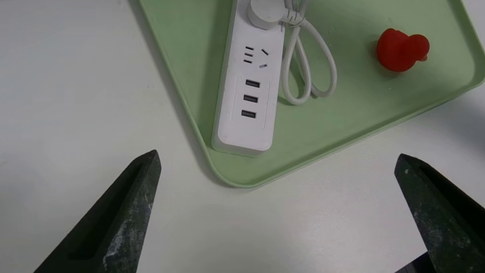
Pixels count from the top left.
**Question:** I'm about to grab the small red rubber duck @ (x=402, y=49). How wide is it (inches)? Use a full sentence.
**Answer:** Edge to edge, the small red rubber duck @ (x=402, y=49) spans 2 in.

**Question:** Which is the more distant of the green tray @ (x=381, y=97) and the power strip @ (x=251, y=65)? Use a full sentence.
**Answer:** Out of the green tray @ (x=381, y=97) and the power strip @ (x=251, y=65), the one further from the camera is the green tray.

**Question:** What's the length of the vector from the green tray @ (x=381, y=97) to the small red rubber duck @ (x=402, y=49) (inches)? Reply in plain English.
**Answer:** Straight-line distance, the green tray @ (x=381, y=97) to the small red rubber duck @ (x=402, y=49): 2 in.

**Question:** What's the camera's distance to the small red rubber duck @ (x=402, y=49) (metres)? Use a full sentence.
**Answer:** In camera coordinates, the small red rubber duck @ (x=402, y=49) has a depth of 0.33 m.

